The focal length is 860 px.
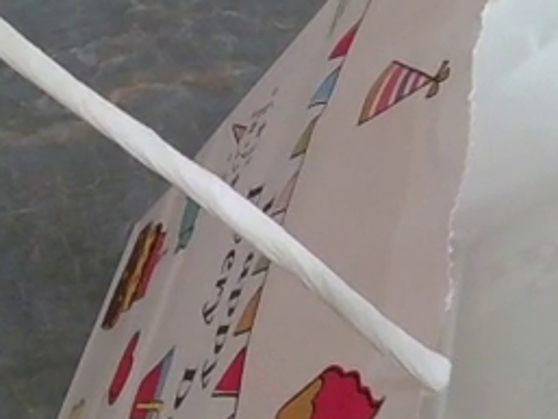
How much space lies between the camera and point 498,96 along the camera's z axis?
254mm

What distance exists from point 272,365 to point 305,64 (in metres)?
0.103

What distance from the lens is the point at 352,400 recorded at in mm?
127

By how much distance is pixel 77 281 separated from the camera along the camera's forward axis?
14.88 inches

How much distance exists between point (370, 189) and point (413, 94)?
0.020 meters

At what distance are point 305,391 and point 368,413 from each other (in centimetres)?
2.3

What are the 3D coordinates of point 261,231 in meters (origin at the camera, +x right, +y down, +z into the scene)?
(-0.002, 0.003, 0.112)

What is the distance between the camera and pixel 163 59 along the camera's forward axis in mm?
447

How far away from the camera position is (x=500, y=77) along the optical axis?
0.247m

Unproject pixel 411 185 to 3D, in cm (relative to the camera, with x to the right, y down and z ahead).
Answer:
(2.2, -0.4, 14.1)

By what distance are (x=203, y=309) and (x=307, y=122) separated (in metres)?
0.057

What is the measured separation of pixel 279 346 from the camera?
0.162 meters

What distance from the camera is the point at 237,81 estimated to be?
18.22 inches

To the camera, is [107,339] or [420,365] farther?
[107,339]

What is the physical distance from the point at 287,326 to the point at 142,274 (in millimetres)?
178

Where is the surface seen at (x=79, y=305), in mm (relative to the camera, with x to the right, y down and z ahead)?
(-88, 42, 374)

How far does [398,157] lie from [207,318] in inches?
3.37

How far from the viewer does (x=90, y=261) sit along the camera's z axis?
1.261 ft

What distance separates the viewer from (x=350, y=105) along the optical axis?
185 millimetres
